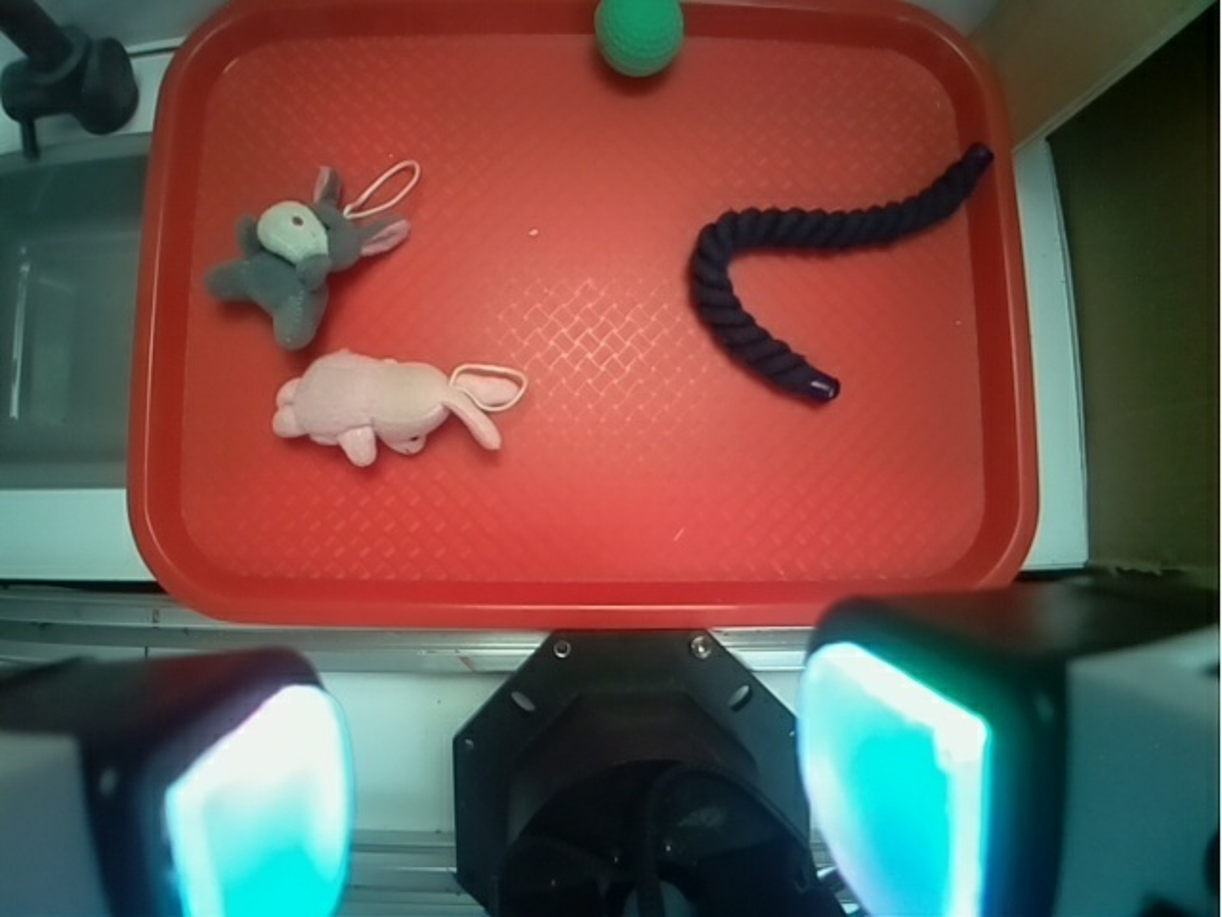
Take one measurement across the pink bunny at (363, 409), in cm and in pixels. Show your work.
Physical span ≈ 9.5 cm
Edge pixels: (276, 400), (492, 423)
Span in the image = √((492 − 276)² + (423 − 400)²) = 217 px
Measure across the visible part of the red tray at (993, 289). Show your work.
Physical span ≈ 40.6 cm
Edge pixels: (138, 314), (1026, 314)
Span in the image = 1026 − 138 = 888 px
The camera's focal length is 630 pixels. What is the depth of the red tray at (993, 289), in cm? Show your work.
Distance from the camera = focal length × physical span ÷ span in the image = 630 × 40.6 ÷ 888 = 28.8 cm
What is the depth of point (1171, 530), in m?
0.25
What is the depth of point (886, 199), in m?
0.30
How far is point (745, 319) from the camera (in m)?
0.28
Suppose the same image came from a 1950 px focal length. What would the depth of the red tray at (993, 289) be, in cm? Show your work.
Distance from the camera = focal length × physical span ÷ span in the image = 1950 × 40.6 ÷ 888 = 89.2 cm
